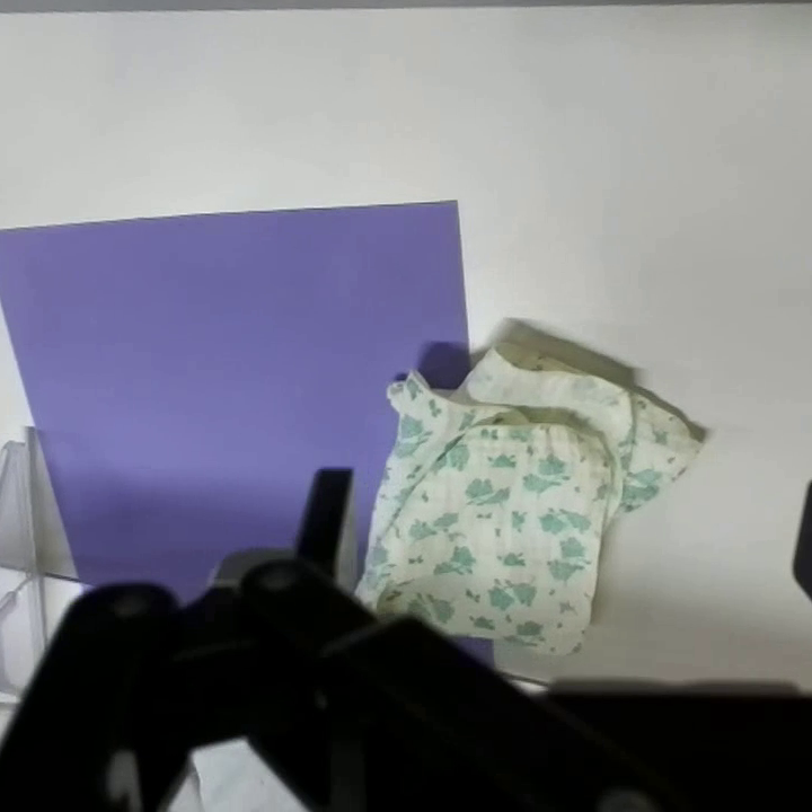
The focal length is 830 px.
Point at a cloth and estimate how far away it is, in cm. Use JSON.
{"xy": [544, 452], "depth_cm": 41.9}
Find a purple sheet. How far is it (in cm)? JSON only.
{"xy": [219, 331], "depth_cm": 45.2}
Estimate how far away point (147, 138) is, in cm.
41.9
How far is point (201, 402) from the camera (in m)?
0.469
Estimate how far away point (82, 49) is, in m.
0.407
